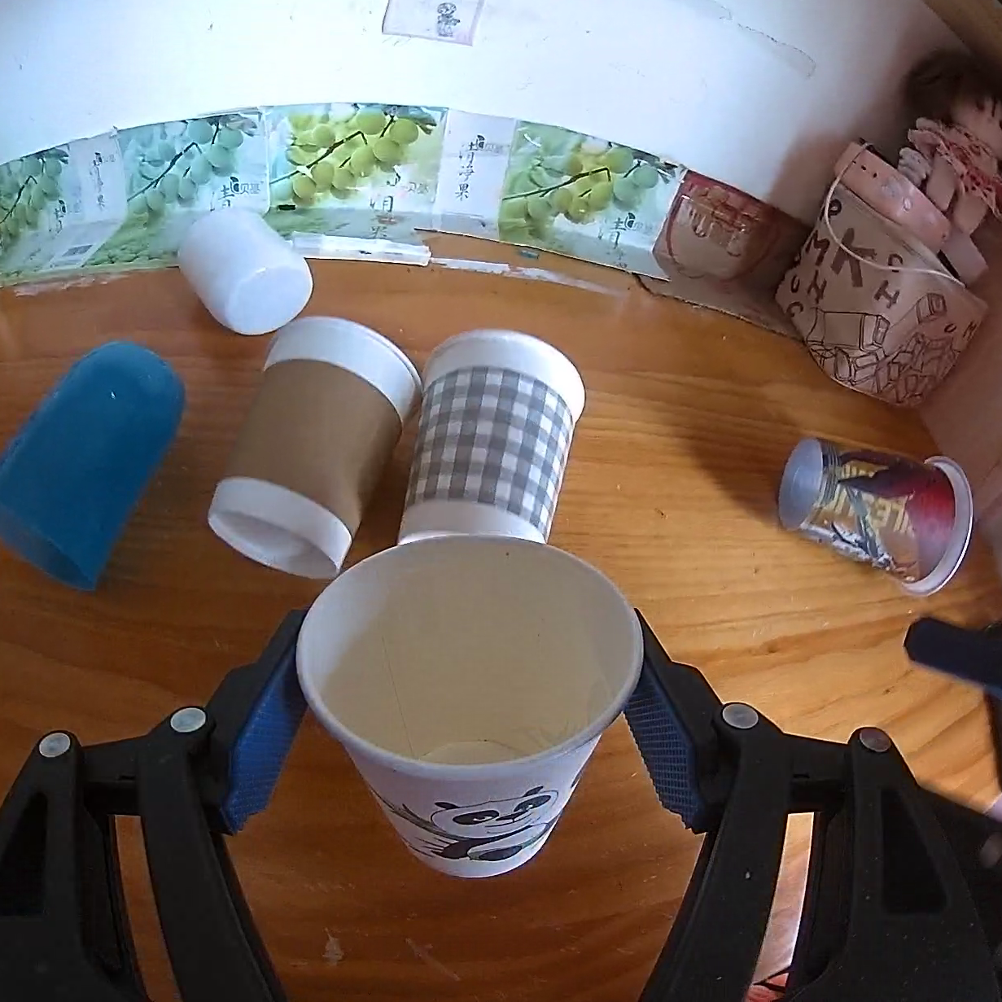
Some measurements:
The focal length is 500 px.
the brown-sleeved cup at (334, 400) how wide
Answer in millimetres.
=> approximately 54 mm
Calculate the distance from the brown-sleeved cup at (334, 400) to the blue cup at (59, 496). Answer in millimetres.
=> approximately 111 mm
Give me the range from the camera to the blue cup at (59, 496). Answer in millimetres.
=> approximately 138 mm
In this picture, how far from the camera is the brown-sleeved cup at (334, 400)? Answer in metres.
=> approximately 0.171 m
